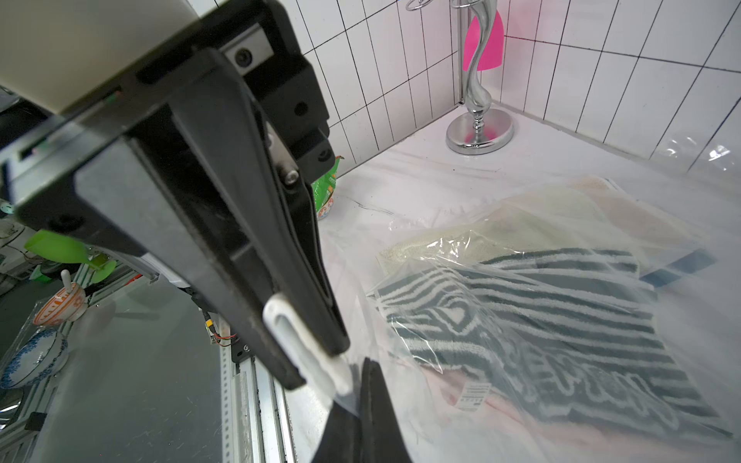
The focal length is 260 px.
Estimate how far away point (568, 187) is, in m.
0.487
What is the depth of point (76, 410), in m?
0.498
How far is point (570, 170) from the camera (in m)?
0.504
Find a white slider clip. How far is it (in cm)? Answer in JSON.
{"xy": [325, 372], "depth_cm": 7.3}
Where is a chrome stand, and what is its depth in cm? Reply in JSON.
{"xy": [482, 129], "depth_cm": 63.8}
